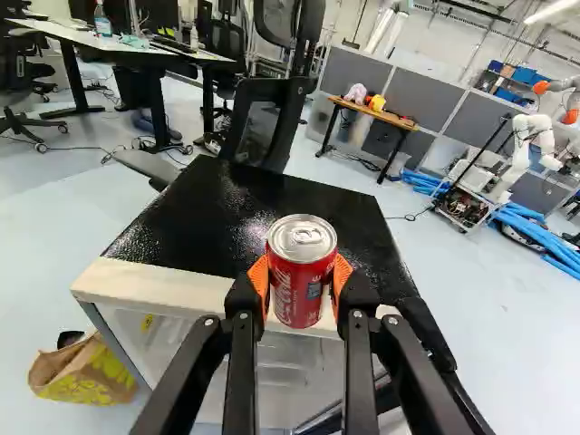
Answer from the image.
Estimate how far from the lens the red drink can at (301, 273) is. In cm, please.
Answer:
The depth is 16.2 cm.
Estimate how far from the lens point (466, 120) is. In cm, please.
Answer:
The depth is 253.2 cm.
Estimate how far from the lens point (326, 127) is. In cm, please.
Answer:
The depth is 327.0 cm.
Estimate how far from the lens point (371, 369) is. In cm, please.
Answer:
The depth is 9.8 cm.
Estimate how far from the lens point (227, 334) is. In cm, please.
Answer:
The depth is 11.9 cm.
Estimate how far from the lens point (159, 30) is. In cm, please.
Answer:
The depth is 177.0 cm.
